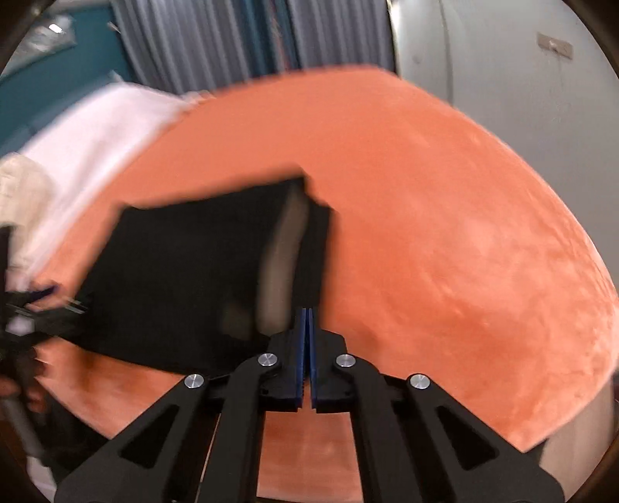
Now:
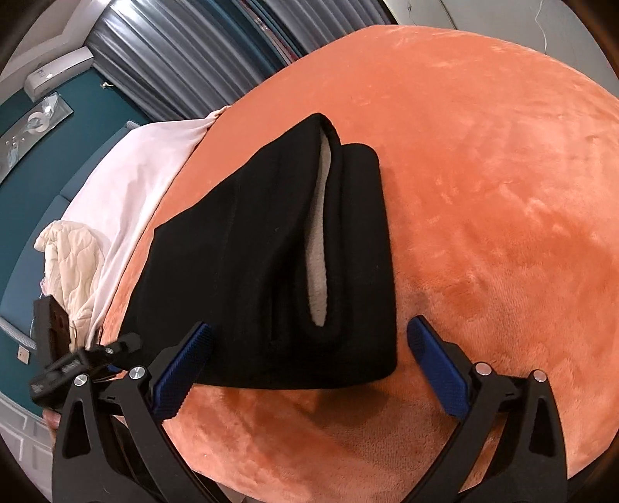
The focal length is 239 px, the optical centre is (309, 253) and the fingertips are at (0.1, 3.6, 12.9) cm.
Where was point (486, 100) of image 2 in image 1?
[442, 189]
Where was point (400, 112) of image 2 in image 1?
[366, 179]
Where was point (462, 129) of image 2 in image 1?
[412, 212]
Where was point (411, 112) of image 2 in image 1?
[375, 182]
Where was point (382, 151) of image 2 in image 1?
[340, 212]
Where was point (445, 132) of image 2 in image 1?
[396, 211]
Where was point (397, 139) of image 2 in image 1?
[356, 205]
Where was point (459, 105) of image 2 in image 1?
[418, 188]
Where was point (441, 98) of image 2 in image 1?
[406, 176]
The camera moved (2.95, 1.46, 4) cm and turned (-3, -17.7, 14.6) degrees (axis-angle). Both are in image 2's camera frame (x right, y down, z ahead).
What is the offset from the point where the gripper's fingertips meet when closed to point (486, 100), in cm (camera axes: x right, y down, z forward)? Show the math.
Match in image 1: (442, 189)
Lens distortion: too large to triangulate
Depth by eye ≈ 14.0 cm
Right of the camera ≈ 16.5 cm
Down from the camera ≈ -14.3 cm
Offset = (right, down, depth) − fingertips = (16.5, -14.3, 14.0) − (0.1, 3.6, 12.9) = (16.4, -17.9, 1.1) cm
Would closing now pinch that exact spot? no
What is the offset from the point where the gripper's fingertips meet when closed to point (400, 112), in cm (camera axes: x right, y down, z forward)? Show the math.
Match in image 1: (366, 179)
Lens distortion: too large to triangulate
Depth by eye ≈ 20.0 cm
Right of the camera ≈ 9.2 cm
Down from the camera ≈ -14.3 cm
Offset = (right, down, depth) − fingertips = (9.2, -14.3, 20.0) − (0.1, 3.6, 12.9) = (9.1, -17.9, 7.1) cm
Would closing now pinch that exact spot? no
